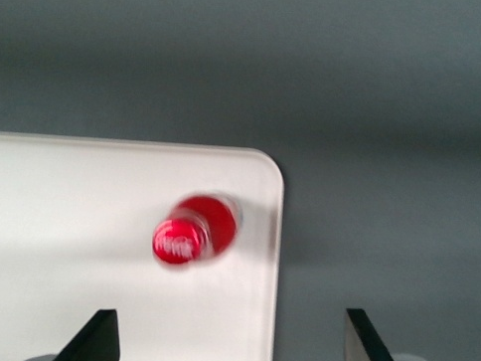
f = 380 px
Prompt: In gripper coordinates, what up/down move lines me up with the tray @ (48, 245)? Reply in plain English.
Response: The up/down move of the end effector in its own frame that lines it up with the tray @ (48, 245) is 1.5 inches down.

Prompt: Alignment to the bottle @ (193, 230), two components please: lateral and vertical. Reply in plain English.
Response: Getting the TCP in line with the bottle @ (193, 230) takes 1.2 inches left and 0.4 inches up.

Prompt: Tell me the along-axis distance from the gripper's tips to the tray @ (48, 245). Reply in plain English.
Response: Projected onto the approach axis, the distance from the fingertips to the tray @ (48, 245) comes to 9.3 inches.

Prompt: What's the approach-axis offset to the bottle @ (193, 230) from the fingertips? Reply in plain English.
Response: In the pointing direction, the distance still to close between the jaws and the bottle @ (193, 230) is 4.2 inches.

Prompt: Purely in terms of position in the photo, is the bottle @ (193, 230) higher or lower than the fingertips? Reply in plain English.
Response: The bottle @ (193, 230) is higher in the photo.

